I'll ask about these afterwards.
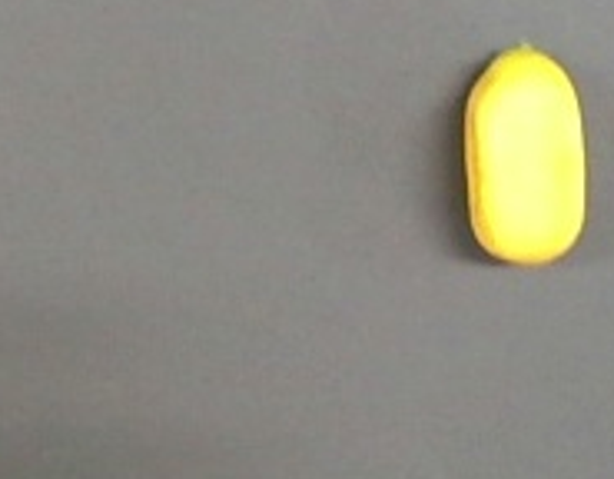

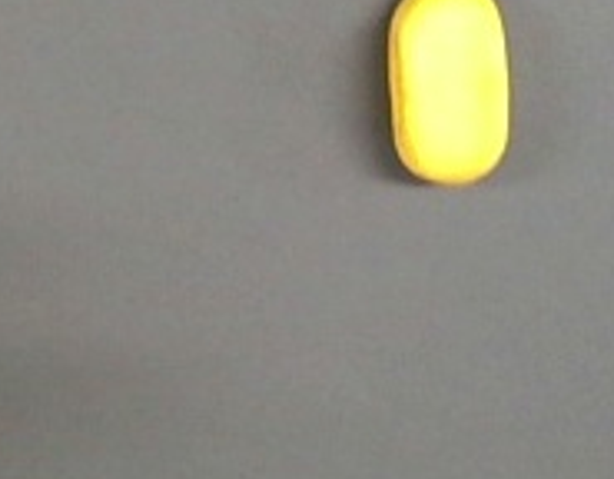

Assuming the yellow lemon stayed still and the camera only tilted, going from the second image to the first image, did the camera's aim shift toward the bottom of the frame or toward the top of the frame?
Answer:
toward the top of the frame
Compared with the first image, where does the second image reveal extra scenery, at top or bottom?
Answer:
bottom
